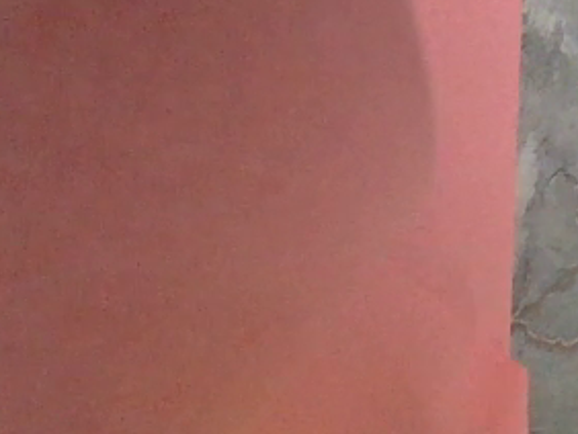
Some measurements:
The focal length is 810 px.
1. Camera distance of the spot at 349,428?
About 8.0 cm
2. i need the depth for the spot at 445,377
About 8.9 cm
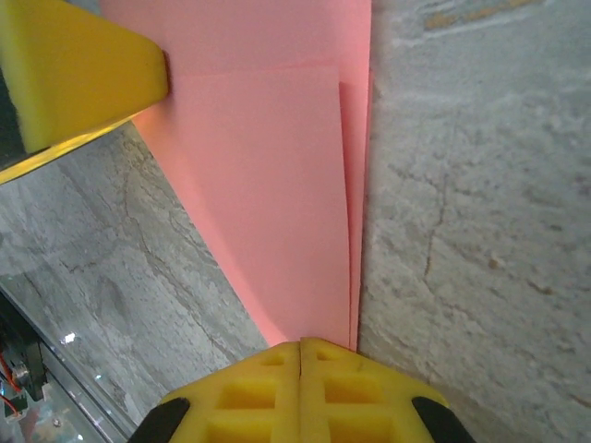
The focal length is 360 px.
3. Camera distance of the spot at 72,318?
About 21.1 cm
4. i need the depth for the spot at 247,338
About 11.2 cm
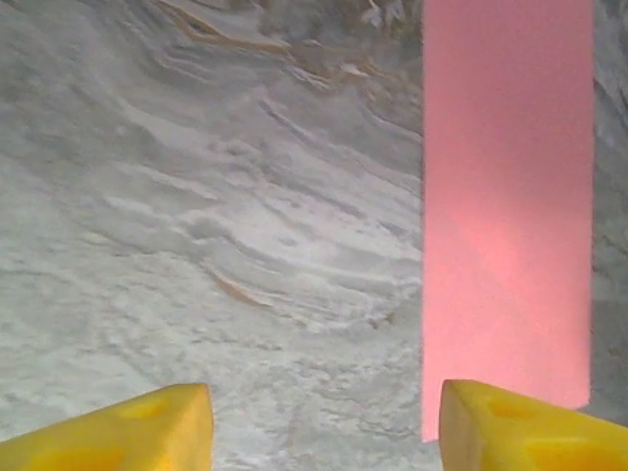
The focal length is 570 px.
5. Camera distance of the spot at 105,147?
About 15.6 cm
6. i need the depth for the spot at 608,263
About 28.8 cm
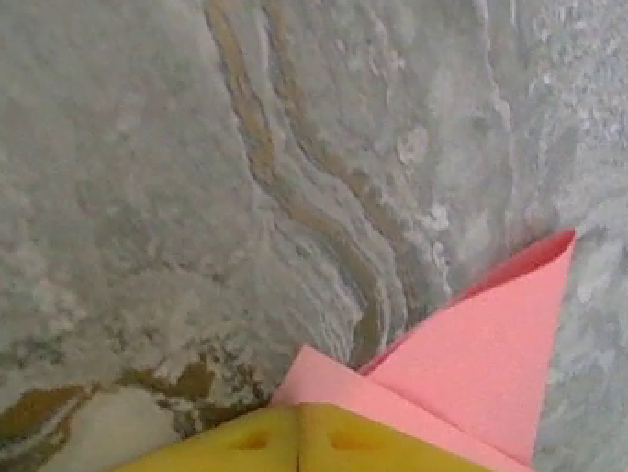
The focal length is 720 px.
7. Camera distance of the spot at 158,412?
About 7.7 cm
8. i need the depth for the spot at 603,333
About 19.3 cm
